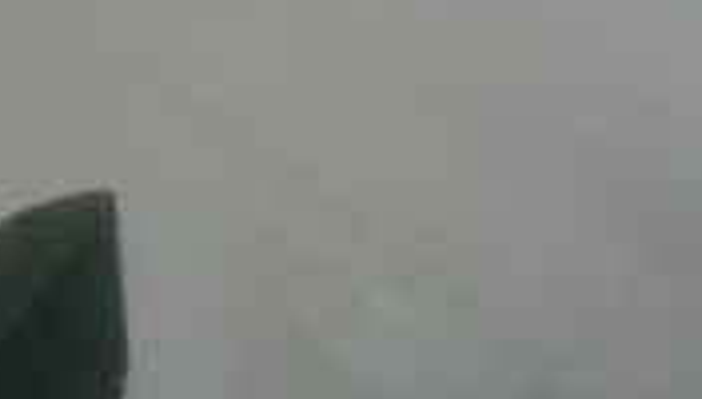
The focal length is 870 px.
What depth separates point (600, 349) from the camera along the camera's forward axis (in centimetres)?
14.7

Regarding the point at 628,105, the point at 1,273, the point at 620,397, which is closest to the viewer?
the point at 1,273

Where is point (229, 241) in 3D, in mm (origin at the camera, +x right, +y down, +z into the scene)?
(-22, 8, 161)

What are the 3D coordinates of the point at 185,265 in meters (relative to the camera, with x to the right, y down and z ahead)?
(-0.030, 0.012, 0.159)

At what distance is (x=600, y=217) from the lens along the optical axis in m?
0.16

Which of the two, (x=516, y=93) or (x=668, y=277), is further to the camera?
(x=516, y=93)

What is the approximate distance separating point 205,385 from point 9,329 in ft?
0.26

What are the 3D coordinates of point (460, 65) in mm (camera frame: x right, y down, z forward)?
(23, -28, 180)

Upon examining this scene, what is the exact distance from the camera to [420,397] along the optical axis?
144 millimetres

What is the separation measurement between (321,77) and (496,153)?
0.131 feet

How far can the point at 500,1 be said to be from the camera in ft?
0.62

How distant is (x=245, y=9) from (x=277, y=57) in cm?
1.6

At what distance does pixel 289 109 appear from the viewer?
0.18 metres

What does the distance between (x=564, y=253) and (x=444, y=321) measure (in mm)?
26

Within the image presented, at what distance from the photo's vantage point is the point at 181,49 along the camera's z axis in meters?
0.18

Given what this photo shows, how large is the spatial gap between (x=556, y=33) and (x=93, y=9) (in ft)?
0.33

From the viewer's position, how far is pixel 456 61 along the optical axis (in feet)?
0.59

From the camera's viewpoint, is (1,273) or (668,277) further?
(668,277)

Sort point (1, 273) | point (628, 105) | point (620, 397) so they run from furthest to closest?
point (628, 105) > point (620, 397) > point (1, 273)

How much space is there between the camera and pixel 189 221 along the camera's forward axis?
16.4 centimetres

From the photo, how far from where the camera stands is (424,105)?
17.5 centimetres

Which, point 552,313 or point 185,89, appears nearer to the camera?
point 552,313

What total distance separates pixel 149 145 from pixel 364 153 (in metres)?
0.04
